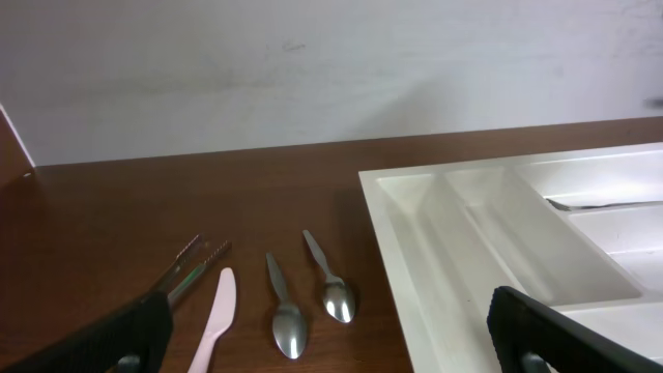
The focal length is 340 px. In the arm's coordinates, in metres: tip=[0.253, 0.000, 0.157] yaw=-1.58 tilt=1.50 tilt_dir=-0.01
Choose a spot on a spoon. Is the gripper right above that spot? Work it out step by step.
Spoon: pixel (337, 296)
Going straight down, the gripper lands: below the picture
Error right in the picture ≈ -0.006 m
Error up in the picture ≈ 0.144 m
Picture right, in the arm's axes = (cos(yaw), sin(yaw)) = (cos(-1.58), sin(-1.58)) = (-0.009, -1.000)
Picture up, in the arm's axes = (-sin(yaw), cos(yaw)) = (1.000, -0.009)
Move = error right * picture right + error up * picture up = -0.006 * (-0.009, -1.000) + 0.144 * (1.000, -0.009) = (0.144, 0.005) m
Target = tip + move = (0.253, 0.000) + (0.144, 0.005) = (0.397, 0.005) m
Distance to move = sqrt(0.144^2 + 0.005^2) = 0.144 m
Lined up (within 0.02 m)? 0.144 >= 0.02, so no
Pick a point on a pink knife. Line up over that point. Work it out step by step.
Pink knife: pixel (222, 314)
Going straight down, the gripper lands: below the picture
Error right in the picture ≈ -0.110 m
Error up in the picture ≈ 0.139 m
Picture right, in the arm's axes = (cos(yaw), sin(yaw)) = (cos(-1.58), sin(-1.58)) = (-0.009, -1.000)
Picture up, in the arm's axes = (-sin(yaw), cos(yaw)) = (1.000, -0.009)
Move = error right * picture right + error up * picture up = -0.110 * (-0.009, -1.000) + 0.139 * (1.000, -0.009) = (0.140, 0.109) m
Target = tip + move = (0.253, 0.000) + (0.140, 0.109) = (0.393, 0.109) m
Distance to move = sqrt(0.140^2 + 0.109^2) = 0.177 m
Already lined up (within 0.02 m)? 0.177 >= 0.02, so no
